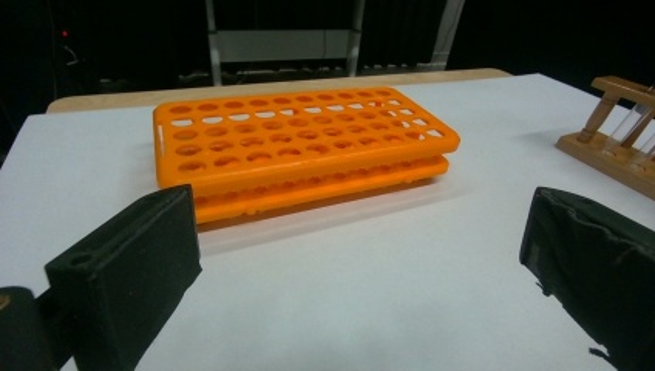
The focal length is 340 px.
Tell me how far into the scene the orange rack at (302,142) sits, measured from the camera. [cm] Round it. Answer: 26
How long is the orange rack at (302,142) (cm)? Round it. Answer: 24
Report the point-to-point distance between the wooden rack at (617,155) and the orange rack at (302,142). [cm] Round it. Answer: 36
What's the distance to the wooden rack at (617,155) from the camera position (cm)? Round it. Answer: 37
